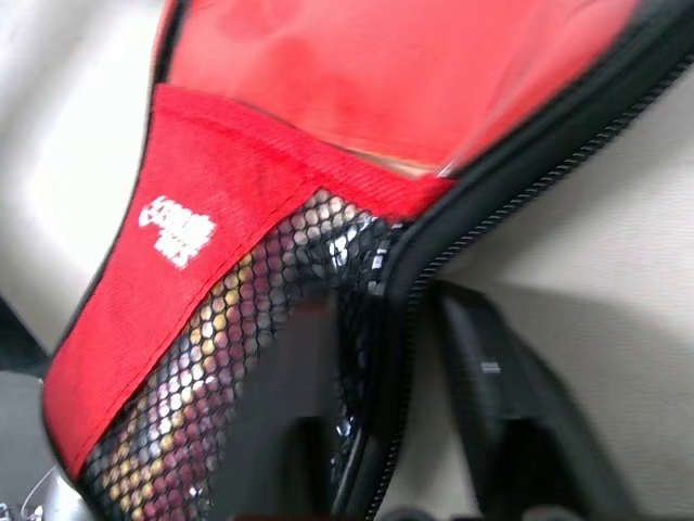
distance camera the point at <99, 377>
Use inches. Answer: 4.7 inches.
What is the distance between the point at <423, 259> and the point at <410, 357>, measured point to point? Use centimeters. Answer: 2.1 centimeters.
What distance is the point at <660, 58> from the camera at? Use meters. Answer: 0.071 meters.
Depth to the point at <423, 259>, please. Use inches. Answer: 3.3 inches.
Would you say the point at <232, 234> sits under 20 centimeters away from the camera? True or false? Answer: True.
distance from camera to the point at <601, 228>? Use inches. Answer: 3.8 inches.
